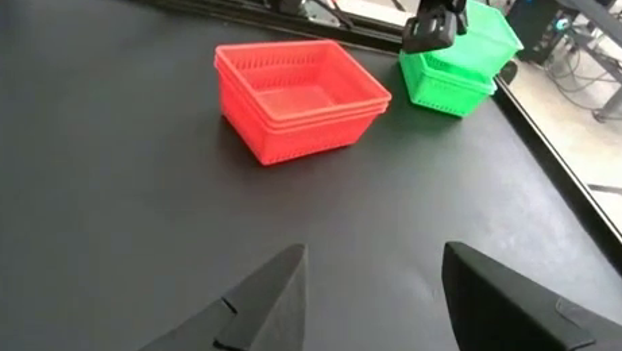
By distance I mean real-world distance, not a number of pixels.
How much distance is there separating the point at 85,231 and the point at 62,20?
0.298 meters

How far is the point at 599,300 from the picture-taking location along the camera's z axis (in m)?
0.432

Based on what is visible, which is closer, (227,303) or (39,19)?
(227,303)

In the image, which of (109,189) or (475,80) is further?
(475,80)

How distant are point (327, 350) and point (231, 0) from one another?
496mm

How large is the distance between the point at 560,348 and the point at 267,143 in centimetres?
35.5

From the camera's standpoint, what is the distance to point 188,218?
0.365m

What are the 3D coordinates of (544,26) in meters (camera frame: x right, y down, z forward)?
(1.794, -1.147, 3.278)

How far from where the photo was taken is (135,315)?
296 millimetres

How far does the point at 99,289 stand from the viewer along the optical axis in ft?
0.991

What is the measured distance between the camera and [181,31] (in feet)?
1.874

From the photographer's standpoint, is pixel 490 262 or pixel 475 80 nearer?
pixel 490 262

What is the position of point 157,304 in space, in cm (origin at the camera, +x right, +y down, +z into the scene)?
(-10.4, 8.8, 30.6)

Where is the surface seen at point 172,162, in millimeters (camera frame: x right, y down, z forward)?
(-123, -11, 405)

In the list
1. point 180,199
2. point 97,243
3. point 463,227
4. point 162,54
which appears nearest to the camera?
point 97,243

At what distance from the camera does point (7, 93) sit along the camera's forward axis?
41.0cm

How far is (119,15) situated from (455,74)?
1.399 feet

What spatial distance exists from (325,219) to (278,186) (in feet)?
0.179

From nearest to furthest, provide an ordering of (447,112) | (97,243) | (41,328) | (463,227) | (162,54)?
1. (41,328)
2. (97,243)
3. (463,227)
4. (162,54)
5. (447,112)

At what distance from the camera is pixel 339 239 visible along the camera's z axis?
39.4 centimetres

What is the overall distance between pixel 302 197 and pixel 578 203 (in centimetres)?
37.9

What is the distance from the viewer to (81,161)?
0.378 meters

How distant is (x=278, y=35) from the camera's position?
638mm
